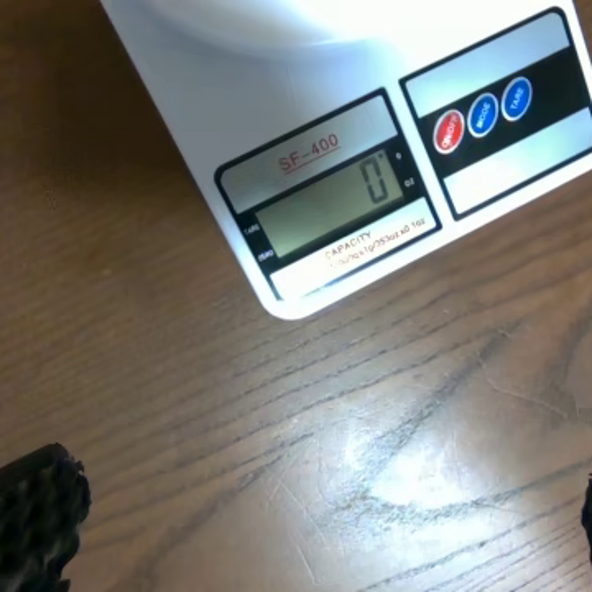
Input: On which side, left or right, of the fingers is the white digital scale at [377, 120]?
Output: right
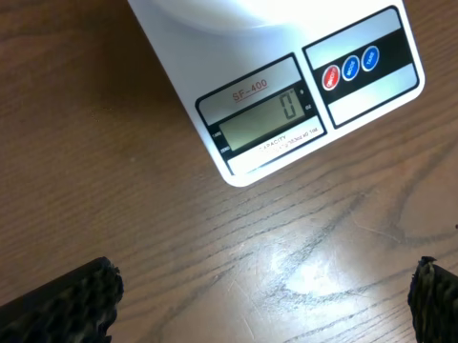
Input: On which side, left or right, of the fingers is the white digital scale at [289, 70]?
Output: right
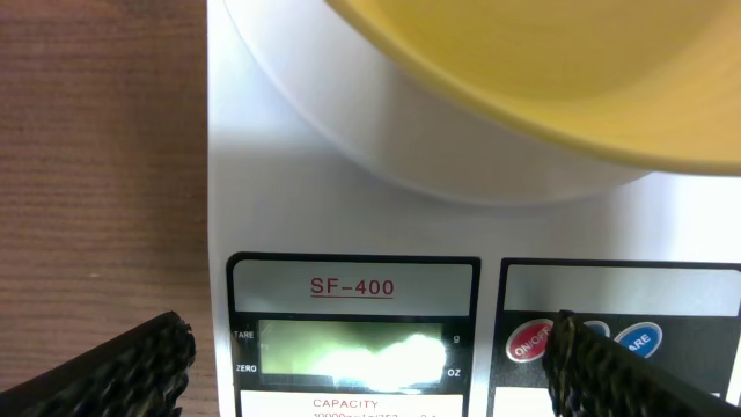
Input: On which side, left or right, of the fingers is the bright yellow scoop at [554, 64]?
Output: right
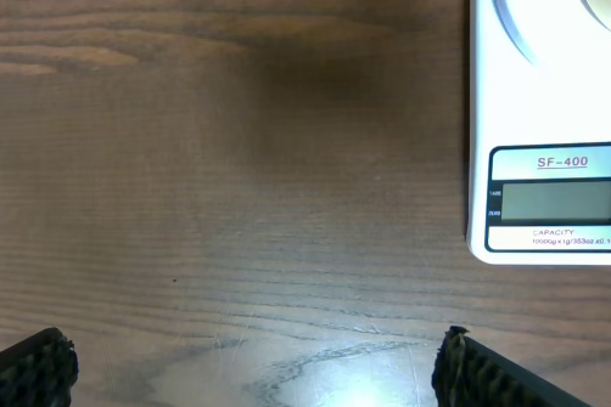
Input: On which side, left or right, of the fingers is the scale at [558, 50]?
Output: right
